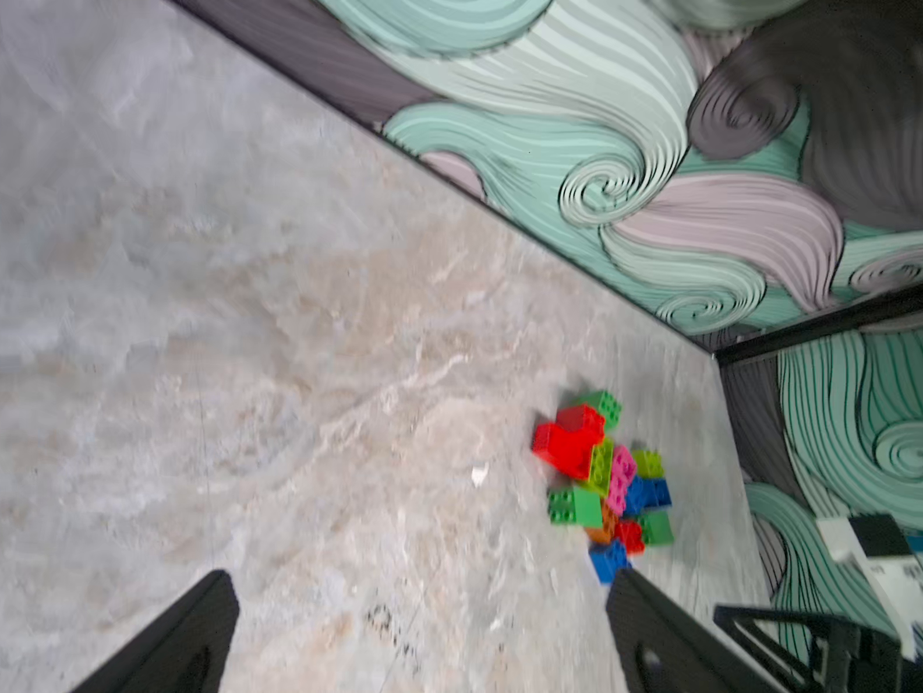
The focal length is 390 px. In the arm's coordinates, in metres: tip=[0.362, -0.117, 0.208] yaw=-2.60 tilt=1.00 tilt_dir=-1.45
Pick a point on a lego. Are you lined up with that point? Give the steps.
Lego: at (575, 506)
Spot straight below the gripper: (257, 554)
Offset right in the picture ~ 0.283 m
Offset up in the picture ~ 0.033 m
Picture right, in the arm's axes = (cos(yaw), sin(yaw)) = (cos(-2.60), sin(-2.60)) = (-0.857, -0.516)
Picture up, in the arm's axes = (-sin(yaw), cos(yaw)) = (0.516, -0.857)
Move = offset right * picture right + offset up * picture up = 0.283 * (-0.857, -0.516) + 0.033 * (0.516, -0.857) = (-0.226, -0.174) m
Goal = tip + move = (0.362, -0.117) + (-0.226, -0.174) = (0.136, -0.291) m
Length of the move = sqrt((-0.226)**2 + (-0.174)**2) = 0.285 m
Lined up (within 0.02 m)? 0.285 >= 0.02, so no
